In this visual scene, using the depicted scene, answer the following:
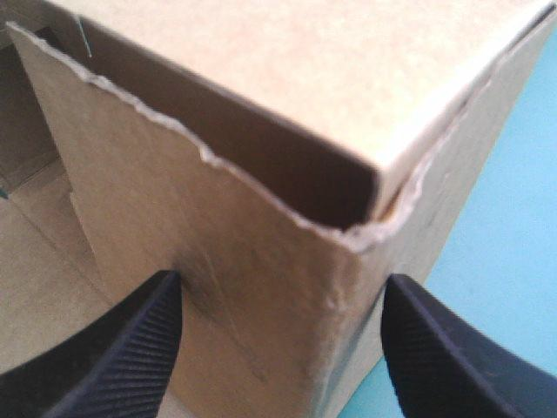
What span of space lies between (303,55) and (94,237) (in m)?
0.128

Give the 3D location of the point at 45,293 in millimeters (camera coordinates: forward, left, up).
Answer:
(268, 143, -64)

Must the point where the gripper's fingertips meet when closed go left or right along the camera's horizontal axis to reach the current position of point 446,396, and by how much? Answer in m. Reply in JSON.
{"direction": "right", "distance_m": 0.030}

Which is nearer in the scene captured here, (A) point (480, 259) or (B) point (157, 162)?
(B) point (157, 162)

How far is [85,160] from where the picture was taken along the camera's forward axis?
13.3 cm

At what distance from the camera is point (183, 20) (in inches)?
3.90

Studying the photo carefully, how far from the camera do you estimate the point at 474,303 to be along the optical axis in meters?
0.250

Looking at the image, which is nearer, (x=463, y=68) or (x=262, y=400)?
(x=463, y=68)

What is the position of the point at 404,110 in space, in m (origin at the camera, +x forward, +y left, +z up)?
(0.079, -0.023, 0.014)

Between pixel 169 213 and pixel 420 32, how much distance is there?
74 millimetres

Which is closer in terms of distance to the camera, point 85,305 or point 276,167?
point 276,167

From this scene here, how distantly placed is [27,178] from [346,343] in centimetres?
28.8

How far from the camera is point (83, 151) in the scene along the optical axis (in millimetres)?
129

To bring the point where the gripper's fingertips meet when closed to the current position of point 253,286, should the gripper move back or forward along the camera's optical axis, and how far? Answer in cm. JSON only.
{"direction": "back", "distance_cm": 2.2}

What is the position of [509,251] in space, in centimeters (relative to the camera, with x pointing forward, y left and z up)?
(26.6, -14.2, -3.8)

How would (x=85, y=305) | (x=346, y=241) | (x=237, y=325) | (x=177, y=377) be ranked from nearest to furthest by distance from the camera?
1. (x=346, y=241)
2. (x=237, y=325)
3. (x=177, y=377)
4. (x=85, y=305)

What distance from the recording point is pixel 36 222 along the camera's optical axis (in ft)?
0.976

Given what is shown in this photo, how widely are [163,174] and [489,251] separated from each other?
23.2cm

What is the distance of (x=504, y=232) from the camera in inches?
10.77

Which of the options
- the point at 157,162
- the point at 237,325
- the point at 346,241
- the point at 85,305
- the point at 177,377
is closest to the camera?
the point at 346,241

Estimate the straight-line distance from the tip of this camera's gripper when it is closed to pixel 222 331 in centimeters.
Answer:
2.3

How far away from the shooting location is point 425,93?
0.082 metres

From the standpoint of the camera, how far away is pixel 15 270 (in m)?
0.278

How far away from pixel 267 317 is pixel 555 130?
0.303m

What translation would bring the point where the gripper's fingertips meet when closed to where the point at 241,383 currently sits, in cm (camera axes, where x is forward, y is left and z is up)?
(2.3, 1.3, -3.3)

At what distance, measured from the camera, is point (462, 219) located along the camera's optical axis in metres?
0.280
